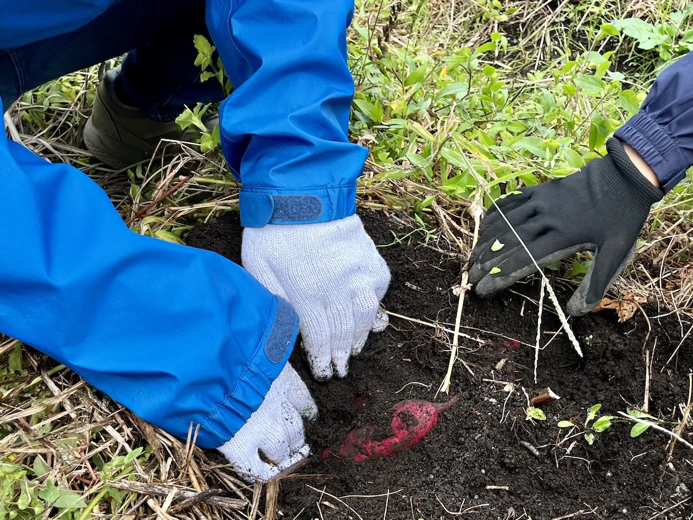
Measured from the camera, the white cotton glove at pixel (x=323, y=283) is 69.6 cm away.
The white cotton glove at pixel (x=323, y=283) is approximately 8.5 cm in width.
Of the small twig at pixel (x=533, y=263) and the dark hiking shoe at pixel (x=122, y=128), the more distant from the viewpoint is the dark hiking shoe.
